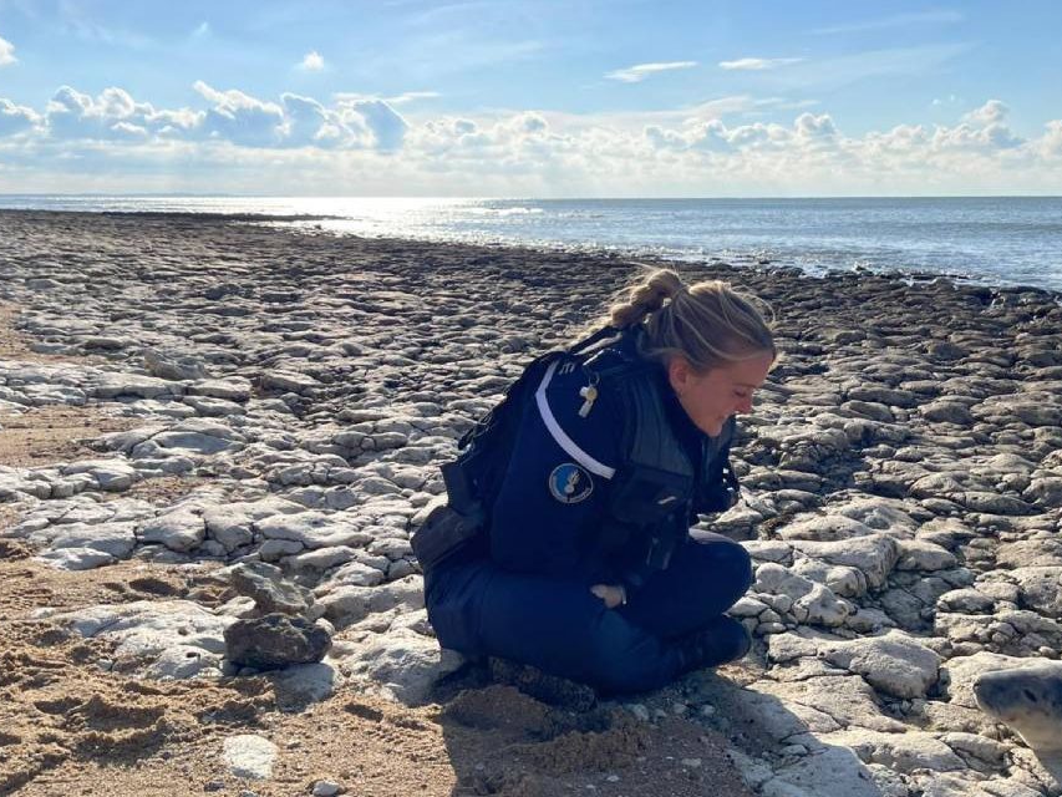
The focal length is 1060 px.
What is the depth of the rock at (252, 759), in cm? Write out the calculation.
Opposite edges: (220, 757), (278, 757)
Real size: about 16.5 cm
Size in pixels = 278 - 220 = 58 px
Distance = focal length * real size / size in pixels = 1060 * 16.5 / 58 = 301.6 cm
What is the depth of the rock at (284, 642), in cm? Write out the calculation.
Opposite edges: (225, 648), (331, 634)
Real size: about 36.6 cm
Size in pixels = sqrt((331 - 225)^2 + (648 - 634)^2) = 107 px
Distance = focal length * real size / size in pixels = 1060 * 36.6 / 107 = 362.6 cm
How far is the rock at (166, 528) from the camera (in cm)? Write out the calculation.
Opposite edges: (135, 531), (206, 531)
Real size: about 33.0 cm
Size in pixels = 206 - 135 = 71 px
Distance = focal length * real size / size in pixels = 1060 * 33.0 / 71 = 492.7 cm
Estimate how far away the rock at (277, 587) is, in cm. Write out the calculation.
Opposite edges: (239, 563), (311, 619)
Real size: about 34.5 cm
Size in pixels = sqrt((311 - 239)^2 + (619 - 563)^2) = 91 px
Distance = focal length * real size / size in pixels = 1060 * 34.5 / 91 = 401.9 cm
